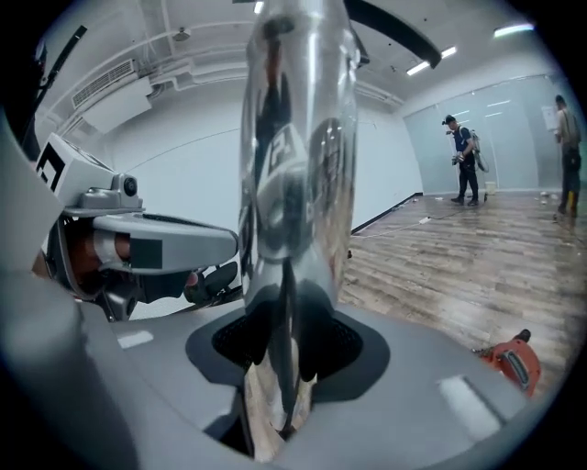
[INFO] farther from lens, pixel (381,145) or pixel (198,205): Pixel (381,145).
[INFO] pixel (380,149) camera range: 8.8 ft.
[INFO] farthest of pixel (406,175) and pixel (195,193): Pixel (406,175).
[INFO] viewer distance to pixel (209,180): 5.2 ft.
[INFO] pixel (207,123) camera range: 4.9 ft.
